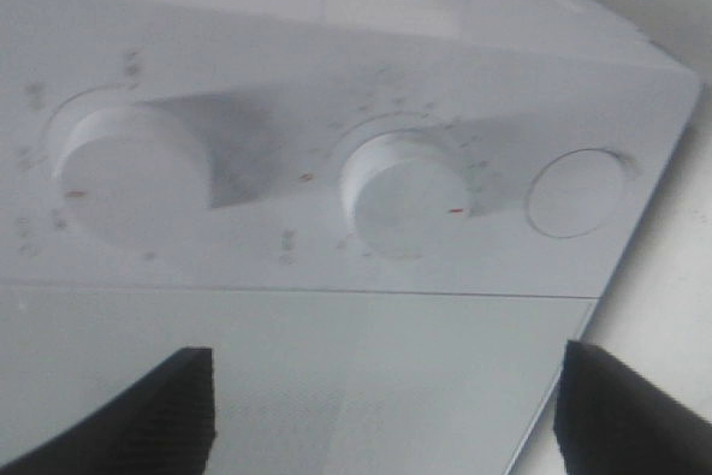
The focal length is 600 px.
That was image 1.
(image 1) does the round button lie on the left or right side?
right
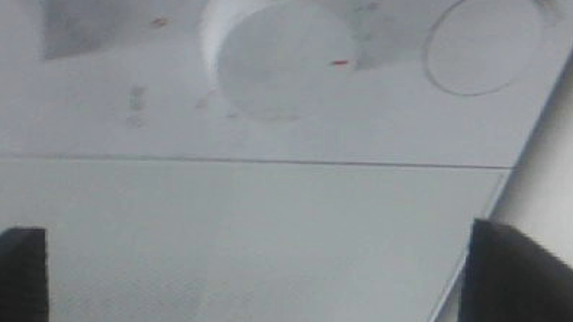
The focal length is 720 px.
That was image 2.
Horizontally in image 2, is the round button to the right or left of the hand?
right
